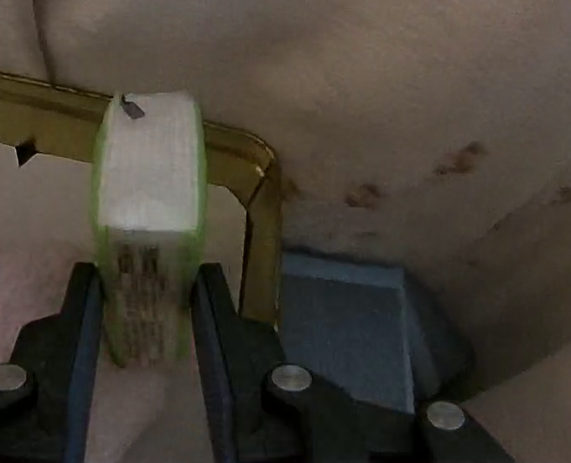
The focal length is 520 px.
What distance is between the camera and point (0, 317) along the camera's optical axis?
0.118 m

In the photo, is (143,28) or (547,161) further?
(547,161)

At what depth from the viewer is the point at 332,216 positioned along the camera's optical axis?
0.682ft

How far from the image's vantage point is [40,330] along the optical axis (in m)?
0.087

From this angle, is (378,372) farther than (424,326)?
No

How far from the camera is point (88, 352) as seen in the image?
3.40 inches

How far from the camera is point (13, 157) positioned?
7.68 inches

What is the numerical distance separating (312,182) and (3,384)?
5.53 inches

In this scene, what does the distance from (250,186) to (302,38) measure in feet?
0.237

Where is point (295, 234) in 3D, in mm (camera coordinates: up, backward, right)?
(-1, -224, 4)

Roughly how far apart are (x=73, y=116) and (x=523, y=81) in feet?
0.523

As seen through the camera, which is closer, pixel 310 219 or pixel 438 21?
pixel 438 21

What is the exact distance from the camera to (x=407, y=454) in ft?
0.247

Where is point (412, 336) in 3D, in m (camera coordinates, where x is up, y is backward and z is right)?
(-0.056, -0.264, 0.069)

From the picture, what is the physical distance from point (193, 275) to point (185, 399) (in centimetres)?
8.5

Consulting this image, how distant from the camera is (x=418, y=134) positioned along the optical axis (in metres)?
0.161

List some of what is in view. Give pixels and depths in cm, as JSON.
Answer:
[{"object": "green tissue pack", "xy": [150, 207], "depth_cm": 10.1}]

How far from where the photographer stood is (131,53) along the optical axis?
151 millimetres
